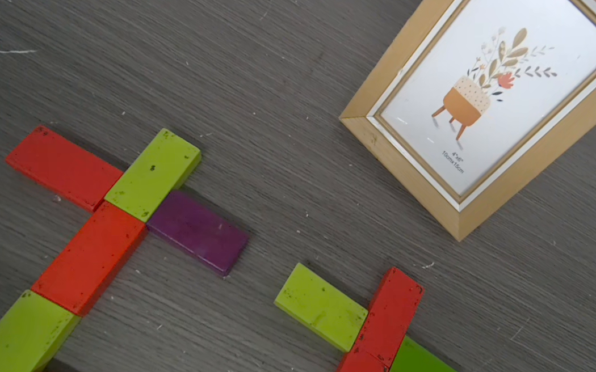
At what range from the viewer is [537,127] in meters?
0.24

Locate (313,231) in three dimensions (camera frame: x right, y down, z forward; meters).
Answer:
(0.014, 0.032, 0.294)

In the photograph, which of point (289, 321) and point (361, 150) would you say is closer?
point (289, 321)

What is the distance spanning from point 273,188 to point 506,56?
193 mm

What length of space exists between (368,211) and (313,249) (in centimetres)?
5.5

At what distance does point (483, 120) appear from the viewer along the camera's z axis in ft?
0.87

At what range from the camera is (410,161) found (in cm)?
30.4

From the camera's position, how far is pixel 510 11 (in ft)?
0.77

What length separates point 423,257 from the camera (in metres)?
0.30

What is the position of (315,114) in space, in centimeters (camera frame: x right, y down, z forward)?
(1.8, -5.8, 33.5)

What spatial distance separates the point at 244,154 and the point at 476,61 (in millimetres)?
187

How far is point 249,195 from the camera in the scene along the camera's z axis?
298 mm

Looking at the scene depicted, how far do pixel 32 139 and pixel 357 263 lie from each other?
228 mm

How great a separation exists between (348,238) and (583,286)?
8.96 inches

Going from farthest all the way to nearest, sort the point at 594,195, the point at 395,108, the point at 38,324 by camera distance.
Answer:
the point at 594,195 → the point at 395,108 → the point at 38,324

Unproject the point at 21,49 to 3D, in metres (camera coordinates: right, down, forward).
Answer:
(-0.199, -0.095, 0.324)

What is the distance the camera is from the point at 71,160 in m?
0.28

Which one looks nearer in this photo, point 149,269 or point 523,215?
point 149,269

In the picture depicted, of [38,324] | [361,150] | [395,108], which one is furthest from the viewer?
[361,150]

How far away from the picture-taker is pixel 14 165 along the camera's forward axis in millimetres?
273

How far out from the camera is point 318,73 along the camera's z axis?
35.3 centimetres

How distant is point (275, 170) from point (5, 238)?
17.1 cm

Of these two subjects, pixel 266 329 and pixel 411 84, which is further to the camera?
pixel 411 84
